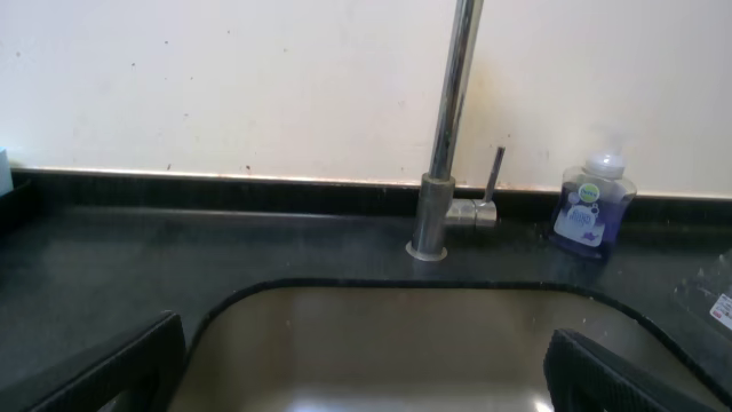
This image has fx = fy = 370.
**Question:** How far to go forward till I'm level with the blue soap bottle at column 595, row 206 (mm)?
**Answer:** 278

**Question:** how far r the fingers from the faucet at column 450, row 126
I need it in mm.
**Answer:** 278

